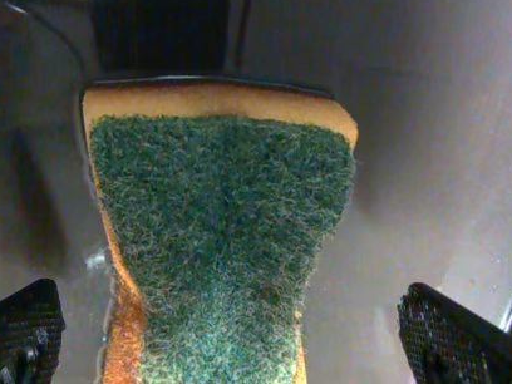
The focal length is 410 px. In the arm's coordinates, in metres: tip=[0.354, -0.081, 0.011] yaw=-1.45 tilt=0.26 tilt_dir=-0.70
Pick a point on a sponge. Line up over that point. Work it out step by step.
Sponge: at (221, 157)
Going straight down, the gripper lands at: (227, 303)
Gap right in the image ~ -0.003 m
Gap up in the image ~ 0.037 m
Image right, in the arm's axes = (cos(yaw), sin(yaw)) = (cos(-1.45), sin(-1.45)) = (0.121, -0.993)
Image up, in the arm's axes = (-sin(yaw), cos(yaw)) = (0.993, 0.121)
Move = gap right * image right + gap up * image up = -0.003 * (0.121, -0.993) + 0.037 * (0.993, 0.121) = (0.036, 0.007) m
Goal = tip + move = (0.354, -0.081) + (0.036, 0.007) = (0.390, -0.074) m
Distance to move = sqrt(0.036**2 + 0.007**2) = 0.037 m
Lined up to begin with (within 0.02 m)? 0.037 >= 0.02, so no
